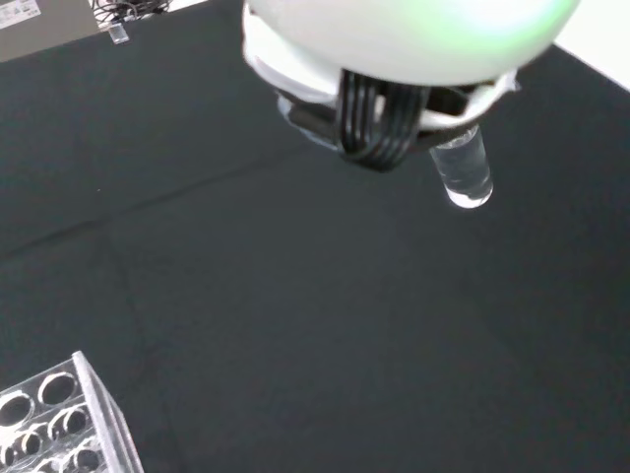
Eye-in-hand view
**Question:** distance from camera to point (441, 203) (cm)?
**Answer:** Point (441, 203) sits about 50.2 cm away.

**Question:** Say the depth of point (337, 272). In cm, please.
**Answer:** That's 46.0 cm.

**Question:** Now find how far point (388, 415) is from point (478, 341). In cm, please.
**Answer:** Roughly 8.3 cm in a straight line.

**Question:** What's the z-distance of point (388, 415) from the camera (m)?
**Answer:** Depth: 0.379 m.

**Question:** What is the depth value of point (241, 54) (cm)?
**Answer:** I'd say 68.9 cm.

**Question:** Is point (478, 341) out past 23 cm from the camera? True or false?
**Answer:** true

